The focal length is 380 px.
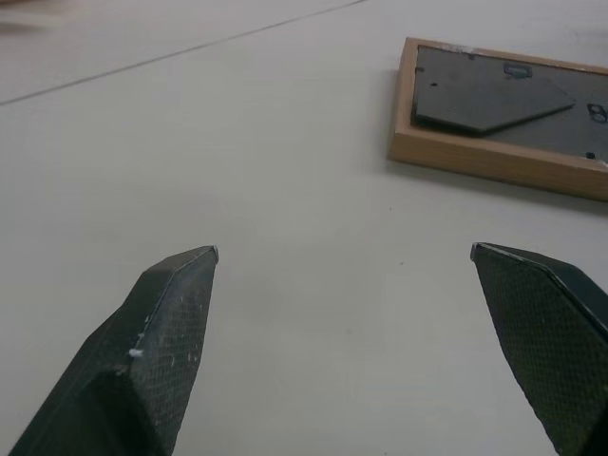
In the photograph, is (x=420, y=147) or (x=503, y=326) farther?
(x=420, y=147)

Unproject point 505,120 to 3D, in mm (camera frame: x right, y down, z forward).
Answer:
(123, -67, 227)

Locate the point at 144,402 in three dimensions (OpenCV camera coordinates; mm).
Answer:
(-25, 27, 58)

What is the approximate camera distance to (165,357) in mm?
65

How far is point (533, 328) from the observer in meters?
0.075

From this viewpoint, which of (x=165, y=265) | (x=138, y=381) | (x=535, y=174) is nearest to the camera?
(x=138, y=381)

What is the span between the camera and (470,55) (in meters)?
0.283

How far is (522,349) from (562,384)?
0.039ft

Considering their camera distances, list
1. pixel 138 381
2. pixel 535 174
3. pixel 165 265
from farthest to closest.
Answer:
pixel 535 174
pixel 165 265
pixel 138 381

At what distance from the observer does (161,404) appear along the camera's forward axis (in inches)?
2.47

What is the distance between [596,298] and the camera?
65 millimetres

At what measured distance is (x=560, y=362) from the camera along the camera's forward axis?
67mm

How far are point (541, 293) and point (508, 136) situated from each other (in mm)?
179

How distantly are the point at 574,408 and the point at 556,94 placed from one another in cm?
25.9

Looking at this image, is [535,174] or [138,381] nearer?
[138,381]

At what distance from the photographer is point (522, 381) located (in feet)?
0.258

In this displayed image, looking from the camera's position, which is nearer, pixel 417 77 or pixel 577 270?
pixel 577 270

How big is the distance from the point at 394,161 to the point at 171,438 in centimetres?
19.8

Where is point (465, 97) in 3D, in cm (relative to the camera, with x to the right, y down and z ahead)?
(10.5, -8.6, 24.3)

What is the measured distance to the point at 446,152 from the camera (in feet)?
0.710

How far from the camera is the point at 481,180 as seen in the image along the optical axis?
22.4cm

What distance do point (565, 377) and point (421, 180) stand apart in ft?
0.544

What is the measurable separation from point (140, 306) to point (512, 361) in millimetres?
79
